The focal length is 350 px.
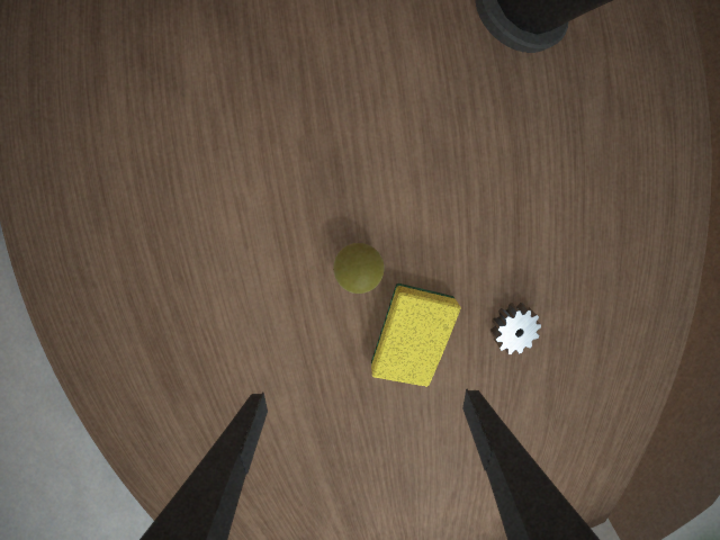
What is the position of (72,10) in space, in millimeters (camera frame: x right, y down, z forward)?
(-316, -285, 217)

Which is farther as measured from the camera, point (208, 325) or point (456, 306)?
point (208, 325)

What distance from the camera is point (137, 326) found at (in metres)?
0.336

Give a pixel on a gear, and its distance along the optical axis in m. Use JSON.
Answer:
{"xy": [515, 327], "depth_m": 0.321}

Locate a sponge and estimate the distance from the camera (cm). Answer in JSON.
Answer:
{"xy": [414, 334], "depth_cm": 31.3}

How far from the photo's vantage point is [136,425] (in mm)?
385

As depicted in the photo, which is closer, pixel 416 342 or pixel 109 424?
pixel 416 342

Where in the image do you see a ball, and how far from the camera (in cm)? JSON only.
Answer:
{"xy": [358, 268], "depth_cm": 27.5}

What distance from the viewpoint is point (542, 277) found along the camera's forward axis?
0.326 meters

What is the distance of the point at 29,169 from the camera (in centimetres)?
27.2

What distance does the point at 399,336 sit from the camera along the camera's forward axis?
0.314m

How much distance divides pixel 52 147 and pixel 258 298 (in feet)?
0.977

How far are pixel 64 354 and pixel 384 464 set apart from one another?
45.5 cm

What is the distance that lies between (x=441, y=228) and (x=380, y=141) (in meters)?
0.094

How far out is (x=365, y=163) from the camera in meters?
0.289

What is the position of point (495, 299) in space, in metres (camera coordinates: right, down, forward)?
(0.135, 0.030, 0.332)

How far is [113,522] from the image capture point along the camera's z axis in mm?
377

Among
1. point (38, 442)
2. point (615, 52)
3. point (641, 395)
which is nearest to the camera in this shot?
point (615, 52)

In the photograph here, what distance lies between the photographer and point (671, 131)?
0.894 feet

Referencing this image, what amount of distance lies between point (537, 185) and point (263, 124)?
0.832 feet
